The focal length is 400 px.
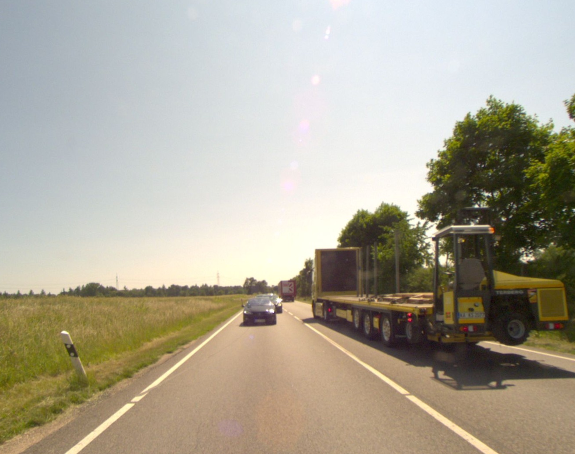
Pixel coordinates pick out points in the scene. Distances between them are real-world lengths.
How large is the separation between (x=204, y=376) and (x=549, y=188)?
562 inches

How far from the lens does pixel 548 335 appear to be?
19.2 feet

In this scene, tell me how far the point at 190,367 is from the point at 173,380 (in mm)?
1406

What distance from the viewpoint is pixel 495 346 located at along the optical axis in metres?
6.07

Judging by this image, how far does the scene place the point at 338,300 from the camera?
16.8 meters

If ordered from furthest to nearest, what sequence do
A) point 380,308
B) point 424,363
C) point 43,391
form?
point 380,308, point 424,363, point 43,391

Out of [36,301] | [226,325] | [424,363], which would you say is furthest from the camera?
[36,301]

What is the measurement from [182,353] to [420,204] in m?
16.9

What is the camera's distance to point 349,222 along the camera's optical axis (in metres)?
44.6

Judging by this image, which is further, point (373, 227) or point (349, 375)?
point (373, 227)

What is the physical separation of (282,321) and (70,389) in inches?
667

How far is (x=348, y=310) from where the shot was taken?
51.1 feet

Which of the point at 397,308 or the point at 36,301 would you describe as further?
the point at 36,301

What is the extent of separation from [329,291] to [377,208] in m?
26.9

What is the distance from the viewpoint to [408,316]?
29.2 ft

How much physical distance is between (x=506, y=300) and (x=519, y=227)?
115 centimetres

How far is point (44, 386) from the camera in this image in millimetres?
7406

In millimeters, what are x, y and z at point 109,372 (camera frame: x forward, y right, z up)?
(8150, -3929, -3188)

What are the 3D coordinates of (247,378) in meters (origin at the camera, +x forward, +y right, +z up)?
(7.40, -0.80, -2.95)

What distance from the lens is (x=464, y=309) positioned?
789cm

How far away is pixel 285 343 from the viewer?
40.7 feet

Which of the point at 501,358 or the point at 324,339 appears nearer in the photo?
the point at 501,358

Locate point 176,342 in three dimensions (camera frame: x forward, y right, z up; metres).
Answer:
(13.60, -4.01, -4.11)
